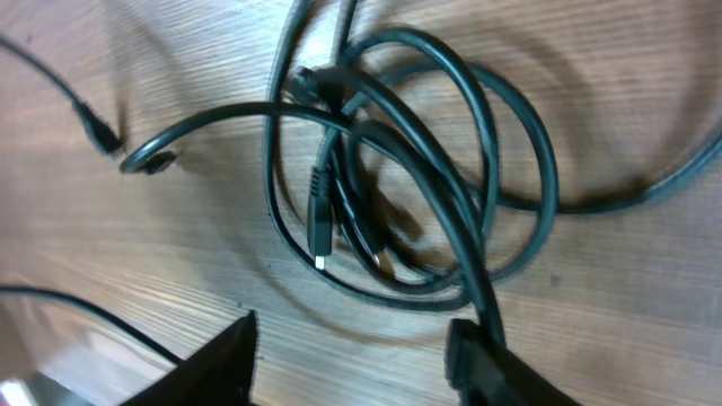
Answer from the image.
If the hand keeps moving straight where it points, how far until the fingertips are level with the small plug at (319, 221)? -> roughly 8.3 cm
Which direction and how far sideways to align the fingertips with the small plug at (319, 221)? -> 1.8 cm to the left
